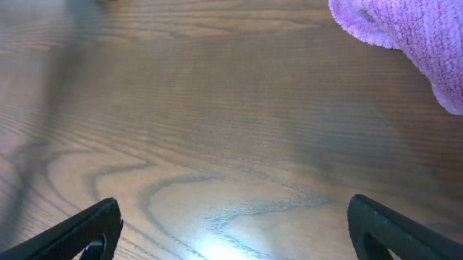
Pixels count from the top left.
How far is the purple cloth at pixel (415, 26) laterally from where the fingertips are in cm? Relative to the jaws, the side-to-side position of the purple cloth is 12.3 cm to the right.
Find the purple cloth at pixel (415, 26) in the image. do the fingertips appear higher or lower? In the image, the fingertips appear lower than the purple cloth at pixel (415, 26).
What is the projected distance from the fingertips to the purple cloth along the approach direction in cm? Looking down the gripper's axis, the fingertips are behind the purple cloth by 9.8 cm.
